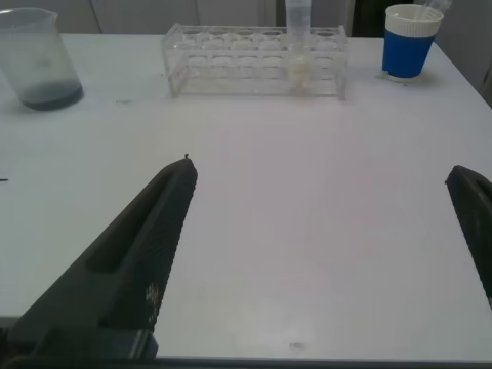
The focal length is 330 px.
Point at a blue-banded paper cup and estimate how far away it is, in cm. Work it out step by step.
Location: (409, 32)
Edge pixels: (384, 33), (428, 51)
Size in the image = sqrt((428 - 384)**2 + (51 - 33)**2) = 48 px
Physical size ~ 6.6 cm
Distance from the camera = focal length * physical size / size in the image = 330 * 6.6 / 48 = 45.4 cm
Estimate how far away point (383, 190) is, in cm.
32.4
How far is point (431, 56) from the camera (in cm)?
56.4
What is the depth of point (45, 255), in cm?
26.5
